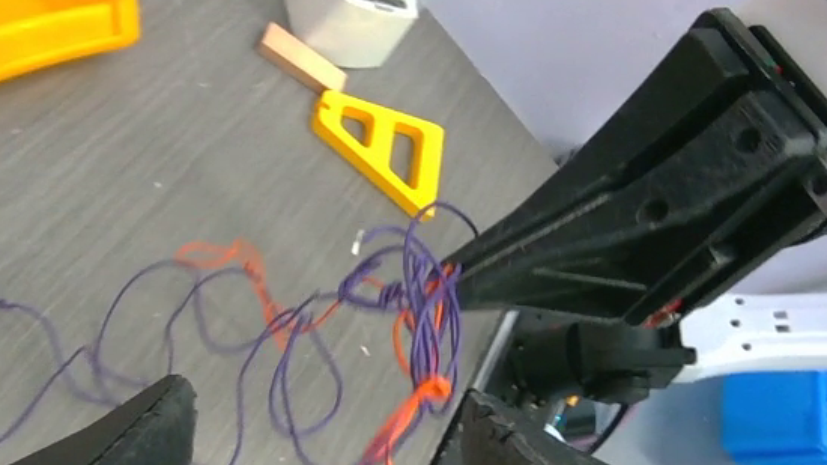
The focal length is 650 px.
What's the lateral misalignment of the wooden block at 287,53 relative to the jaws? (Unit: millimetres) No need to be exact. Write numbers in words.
Thirty-six millimetres left.
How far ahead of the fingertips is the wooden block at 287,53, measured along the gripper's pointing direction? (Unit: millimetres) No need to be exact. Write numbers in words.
Four hundred seventeen millimetres.
